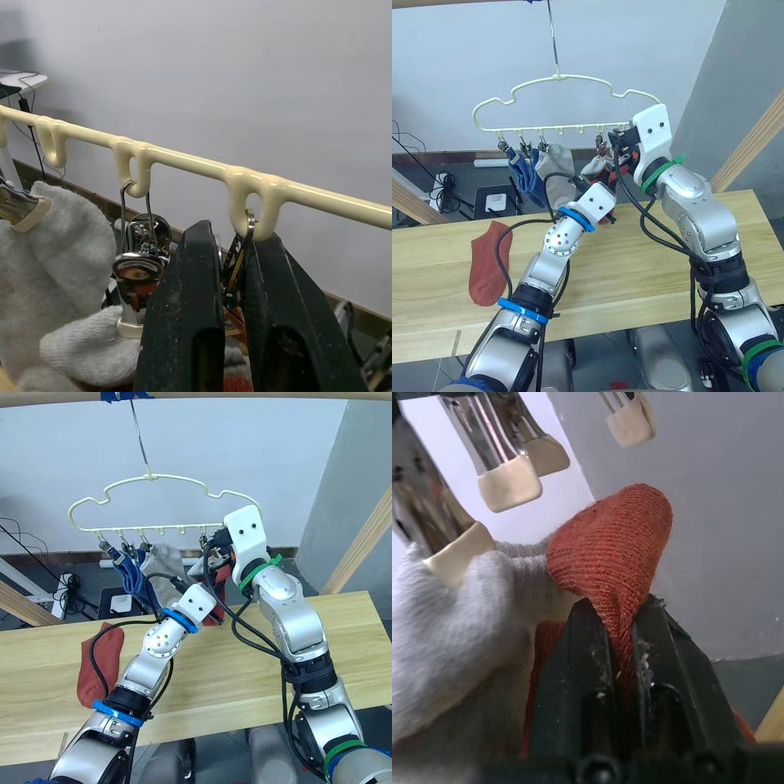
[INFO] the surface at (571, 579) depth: 86 mm
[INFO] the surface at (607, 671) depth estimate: 64 mm
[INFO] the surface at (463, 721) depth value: 79 mm
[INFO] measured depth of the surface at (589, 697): 61 mm
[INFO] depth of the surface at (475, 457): 119 mm
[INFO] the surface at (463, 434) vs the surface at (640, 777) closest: the surface at (640, 777)
